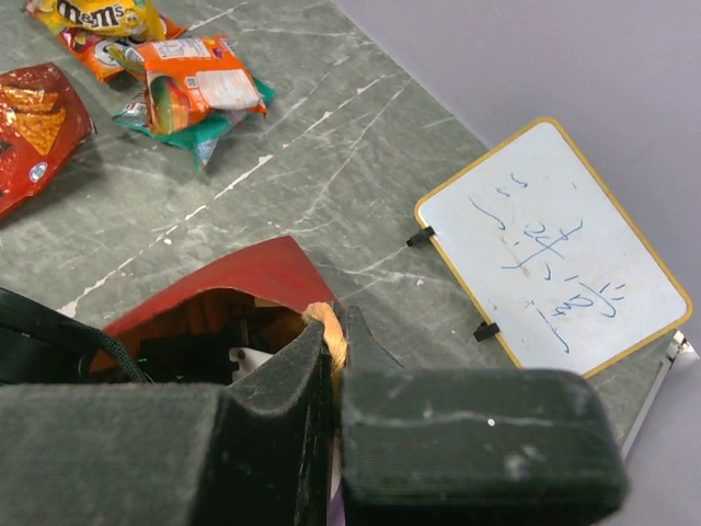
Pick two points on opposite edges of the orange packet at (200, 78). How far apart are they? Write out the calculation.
Actual size ~ 12.5 cm
Endpoints: (147, 90), (247, 69)
Apparent size = sqrt((247 - 147)**2 + (90 - 69)**2) = 102 px
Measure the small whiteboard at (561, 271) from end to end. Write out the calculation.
Actual size ~ 29.7 cm
Endpoints: (482, 157), (620, 357)
Apparent size = sqrt((620 - 482)**2 + (357 - 157)**2) = 243 px
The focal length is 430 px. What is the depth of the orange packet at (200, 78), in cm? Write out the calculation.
Depth = focal length * actual size / apparent size = 430 * 12.5 / 102 = 52.7 cm
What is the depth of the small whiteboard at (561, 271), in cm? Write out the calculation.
Depth = focal length * actual size / apparent size = 430 * 29.7 / 243 = 52.6 cm
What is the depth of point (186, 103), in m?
0.48
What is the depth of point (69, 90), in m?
0.50
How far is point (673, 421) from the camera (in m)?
0.59
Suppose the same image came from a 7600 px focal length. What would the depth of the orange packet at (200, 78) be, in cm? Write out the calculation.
Depth = focal length * actual size / apparent size = 7600 * 12.5 / 102 = 931.4 cm
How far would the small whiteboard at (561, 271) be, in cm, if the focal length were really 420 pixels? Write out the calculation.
Depth = focal length * actual size / apparent size = 420 * 29.7 / 243 = 51.3 cm
